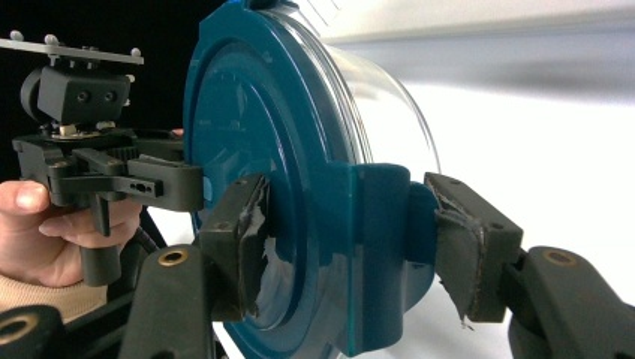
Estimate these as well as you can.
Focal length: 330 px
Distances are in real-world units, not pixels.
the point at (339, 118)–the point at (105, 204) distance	17.8 centimetres
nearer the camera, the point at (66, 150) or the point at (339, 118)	the point at (339, 118)
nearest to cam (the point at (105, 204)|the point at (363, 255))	the point at (363, 255)
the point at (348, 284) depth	7.8 centimetres
